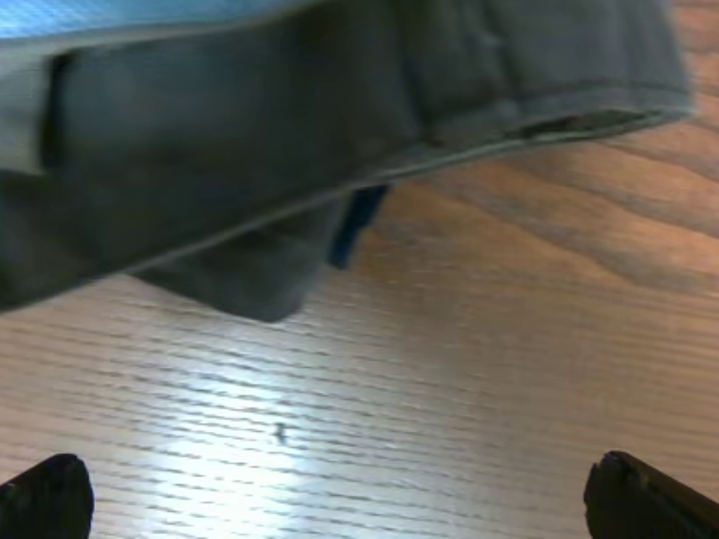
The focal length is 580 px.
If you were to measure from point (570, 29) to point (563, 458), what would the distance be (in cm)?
14.3

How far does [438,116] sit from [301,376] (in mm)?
111

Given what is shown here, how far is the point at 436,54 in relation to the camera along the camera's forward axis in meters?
0.081

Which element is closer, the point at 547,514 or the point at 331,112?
the point at 331,112

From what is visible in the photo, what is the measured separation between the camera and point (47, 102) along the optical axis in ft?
0.290

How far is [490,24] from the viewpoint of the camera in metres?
0.080

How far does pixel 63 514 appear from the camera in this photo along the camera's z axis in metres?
0.084

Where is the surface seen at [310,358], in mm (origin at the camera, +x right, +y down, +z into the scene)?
(-15, 27, 173)

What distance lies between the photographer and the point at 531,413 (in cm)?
18.1

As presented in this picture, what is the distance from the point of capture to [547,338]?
0.586 ft

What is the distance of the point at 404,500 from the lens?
0.181 m

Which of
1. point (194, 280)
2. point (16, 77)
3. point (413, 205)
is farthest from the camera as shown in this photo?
point (413, 205)

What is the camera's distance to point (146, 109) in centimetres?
8.9

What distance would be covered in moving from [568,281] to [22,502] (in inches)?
5.98

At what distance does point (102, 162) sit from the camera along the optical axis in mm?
90

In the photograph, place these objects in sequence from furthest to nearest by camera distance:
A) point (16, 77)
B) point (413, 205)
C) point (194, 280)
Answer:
point (413, 205) > point (194, 280) > point (16, 77)

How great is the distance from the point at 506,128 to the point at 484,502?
141 mm

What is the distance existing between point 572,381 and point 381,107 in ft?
0.427

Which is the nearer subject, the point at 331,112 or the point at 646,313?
the point at 331,112

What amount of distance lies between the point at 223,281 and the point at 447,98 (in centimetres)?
5.6

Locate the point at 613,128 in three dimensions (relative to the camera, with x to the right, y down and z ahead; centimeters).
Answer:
(4.6, -2.6, 10.7)

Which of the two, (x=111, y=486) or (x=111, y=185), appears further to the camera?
(x=111, y=486)

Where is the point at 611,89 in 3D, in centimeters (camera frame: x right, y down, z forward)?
(3.6, -2.6, 8.4)
